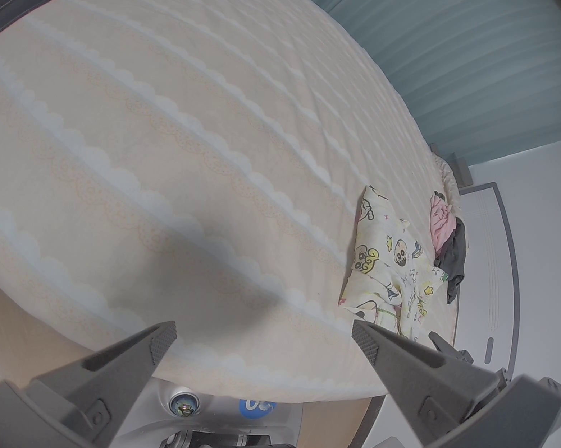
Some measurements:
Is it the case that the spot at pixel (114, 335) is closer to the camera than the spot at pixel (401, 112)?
yes
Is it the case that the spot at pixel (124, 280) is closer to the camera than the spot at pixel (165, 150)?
yes
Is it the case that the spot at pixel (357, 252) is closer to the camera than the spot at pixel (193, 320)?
no
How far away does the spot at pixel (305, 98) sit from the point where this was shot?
around 10.1 inches
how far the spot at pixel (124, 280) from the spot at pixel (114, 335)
around 1.6 inches
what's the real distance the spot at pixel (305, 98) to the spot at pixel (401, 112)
around 32.6 inches
